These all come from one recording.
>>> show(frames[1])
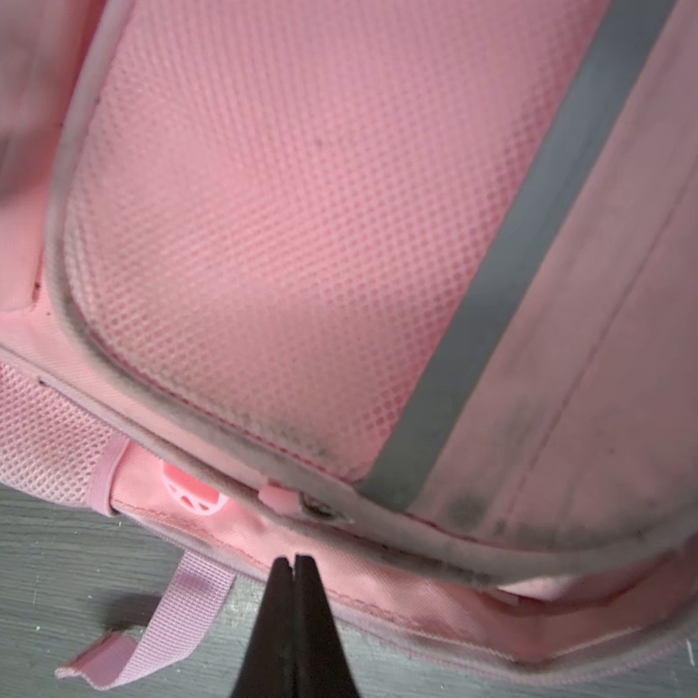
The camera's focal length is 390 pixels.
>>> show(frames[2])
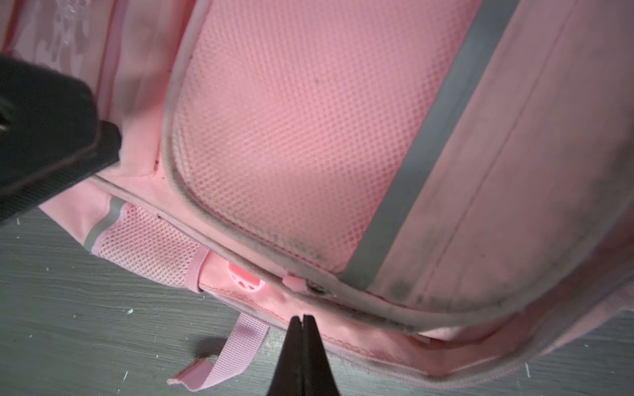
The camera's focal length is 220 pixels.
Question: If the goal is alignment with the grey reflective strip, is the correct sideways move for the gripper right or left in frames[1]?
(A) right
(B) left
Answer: A

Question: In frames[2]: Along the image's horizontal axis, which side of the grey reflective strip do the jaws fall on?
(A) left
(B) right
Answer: A

